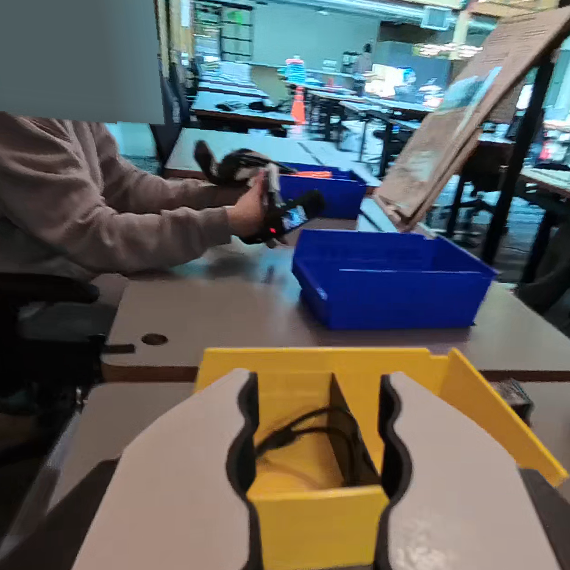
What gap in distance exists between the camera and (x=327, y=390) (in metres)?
0.529

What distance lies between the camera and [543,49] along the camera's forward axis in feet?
3.167

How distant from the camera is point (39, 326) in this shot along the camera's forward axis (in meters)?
1.019

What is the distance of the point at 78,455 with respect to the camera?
0.484 m

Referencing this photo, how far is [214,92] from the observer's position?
5.028 meters

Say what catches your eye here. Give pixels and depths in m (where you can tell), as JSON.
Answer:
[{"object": "yellow bin", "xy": [319, 528], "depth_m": 0.332}, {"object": "seated person", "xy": [40, 198], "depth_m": 0.892}, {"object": "blue bin", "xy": [395, 300], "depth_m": 0.779}, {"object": "black cable", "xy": [286, 438]}]

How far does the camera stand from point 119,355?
2.180ft

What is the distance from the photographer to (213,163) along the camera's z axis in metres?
1.110

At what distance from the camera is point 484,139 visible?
418.7cm
